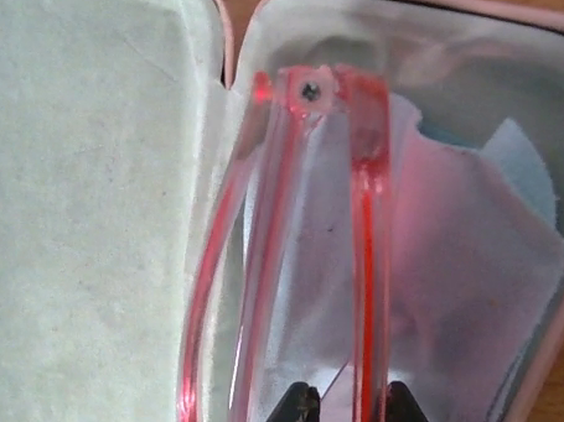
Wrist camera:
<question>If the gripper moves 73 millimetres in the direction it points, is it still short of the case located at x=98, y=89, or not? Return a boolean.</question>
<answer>false</answer>
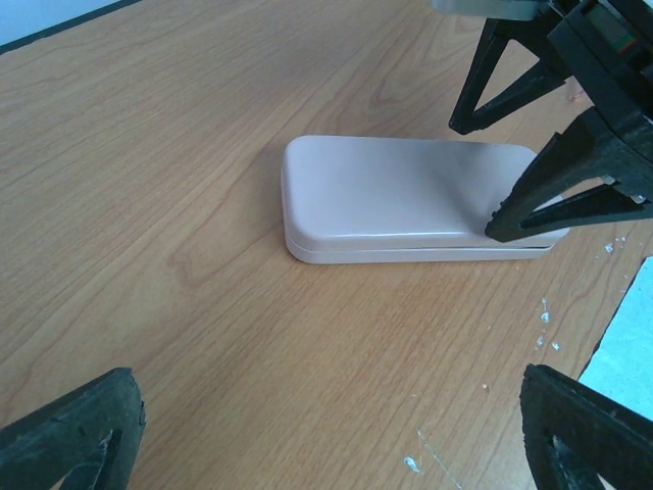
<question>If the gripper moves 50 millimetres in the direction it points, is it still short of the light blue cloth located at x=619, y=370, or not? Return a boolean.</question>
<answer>true</answer>
